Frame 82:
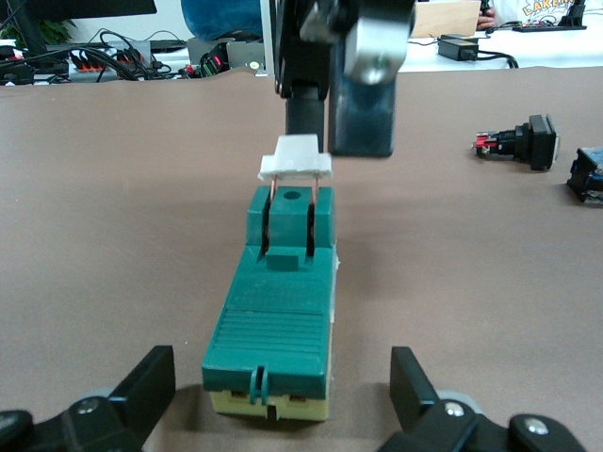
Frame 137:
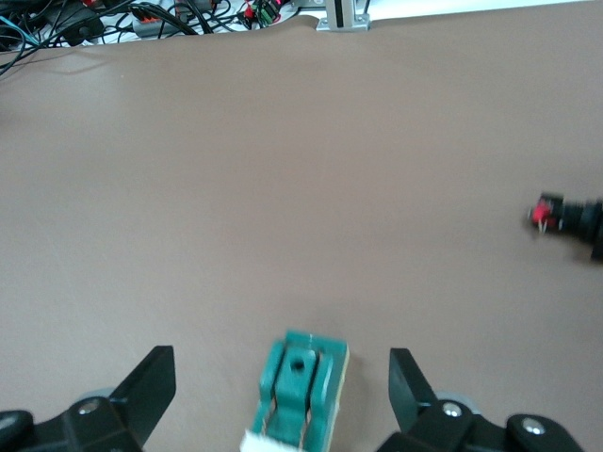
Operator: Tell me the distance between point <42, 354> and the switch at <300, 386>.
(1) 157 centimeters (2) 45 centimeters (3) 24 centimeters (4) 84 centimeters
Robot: (3) 24 centimeters
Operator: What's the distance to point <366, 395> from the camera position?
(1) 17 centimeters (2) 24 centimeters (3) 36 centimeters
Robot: (2) 24 centimeters
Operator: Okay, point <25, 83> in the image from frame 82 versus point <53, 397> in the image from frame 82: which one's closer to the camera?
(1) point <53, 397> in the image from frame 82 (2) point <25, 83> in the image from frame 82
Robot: (1) point <53, 397> in the image from frame 82
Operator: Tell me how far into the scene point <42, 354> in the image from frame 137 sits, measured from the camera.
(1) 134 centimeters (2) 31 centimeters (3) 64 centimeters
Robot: (2) 31 centimeters
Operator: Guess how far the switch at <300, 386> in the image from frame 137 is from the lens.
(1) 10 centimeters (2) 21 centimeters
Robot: (2) 21 centimeters
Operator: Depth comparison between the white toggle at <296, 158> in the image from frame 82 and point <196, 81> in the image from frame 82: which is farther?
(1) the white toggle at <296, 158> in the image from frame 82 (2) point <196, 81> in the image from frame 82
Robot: (2) point <196, 81> in the image from frame 82
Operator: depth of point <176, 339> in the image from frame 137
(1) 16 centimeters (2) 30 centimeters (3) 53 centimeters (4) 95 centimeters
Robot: (2) 30 centimeters
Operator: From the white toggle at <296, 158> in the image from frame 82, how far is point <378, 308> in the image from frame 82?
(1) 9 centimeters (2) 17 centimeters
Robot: (1) 9 centimeters
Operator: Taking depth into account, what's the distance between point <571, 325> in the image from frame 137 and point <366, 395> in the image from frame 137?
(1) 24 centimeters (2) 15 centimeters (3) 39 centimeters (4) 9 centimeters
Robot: (2) 15 centimeters
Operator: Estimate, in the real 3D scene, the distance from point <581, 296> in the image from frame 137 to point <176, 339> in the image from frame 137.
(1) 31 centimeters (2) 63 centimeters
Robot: (1) 31 centimeters
